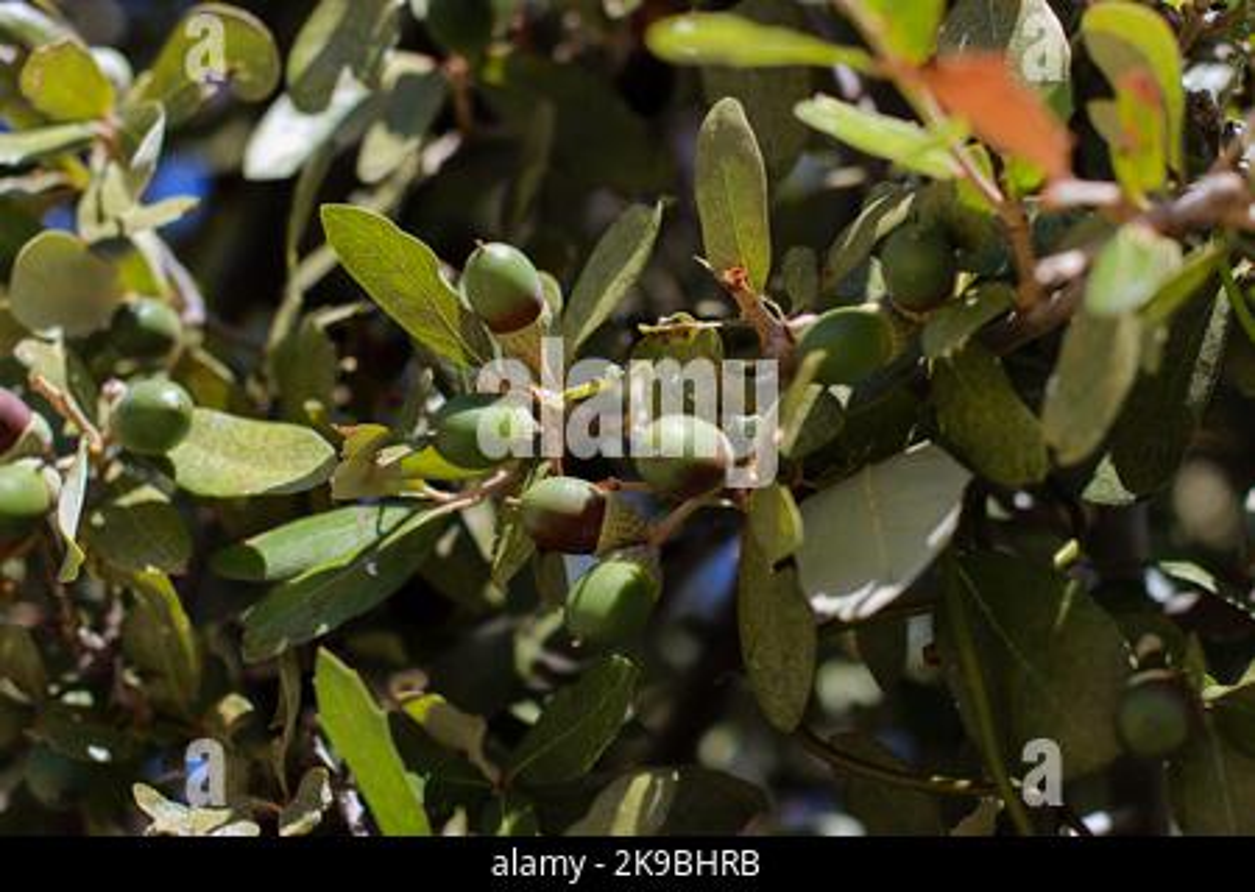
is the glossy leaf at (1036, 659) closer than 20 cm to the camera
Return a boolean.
False

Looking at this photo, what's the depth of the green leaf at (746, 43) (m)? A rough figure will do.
0.42 m.

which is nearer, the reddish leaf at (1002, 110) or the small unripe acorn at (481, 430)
The reddish leaf is the nearer one.

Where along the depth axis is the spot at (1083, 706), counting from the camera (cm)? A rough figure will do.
It's 49 cm away.

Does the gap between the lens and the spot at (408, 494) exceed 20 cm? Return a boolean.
True

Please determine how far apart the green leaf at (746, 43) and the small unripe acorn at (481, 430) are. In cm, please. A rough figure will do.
It's about 10 cm.

